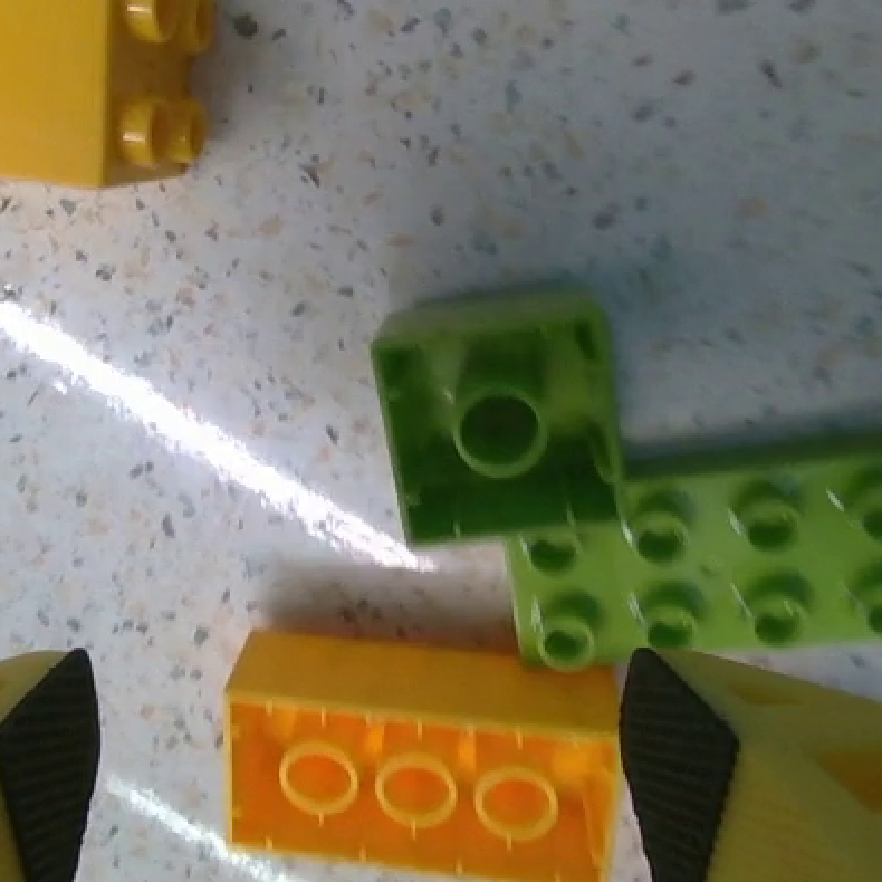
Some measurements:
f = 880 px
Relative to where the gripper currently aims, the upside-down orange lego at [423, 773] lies 11 millimetres right and 50 millimetres down.
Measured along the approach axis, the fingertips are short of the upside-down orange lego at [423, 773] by 30 millimetres.
